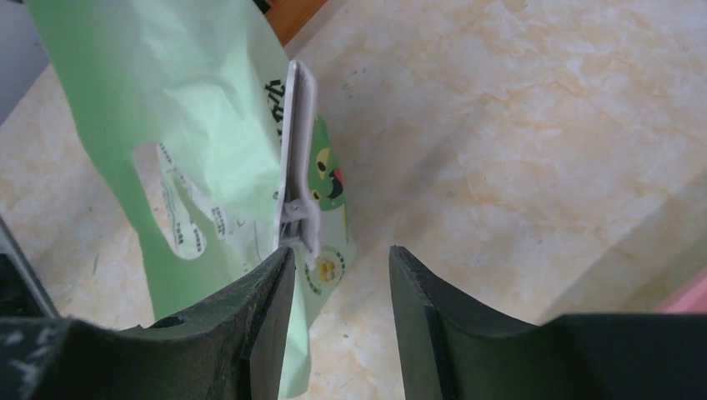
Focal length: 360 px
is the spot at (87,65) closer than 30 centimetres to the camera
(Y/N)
Y

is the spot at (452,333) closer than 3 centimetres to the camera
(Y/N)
N

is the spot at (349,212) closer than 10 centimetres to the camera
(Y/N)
N

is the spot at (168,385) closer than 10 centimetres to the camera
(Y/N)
Y

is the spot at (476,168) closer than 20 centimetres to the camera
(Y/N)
N

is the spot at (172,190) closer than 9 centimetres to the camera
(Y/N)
N

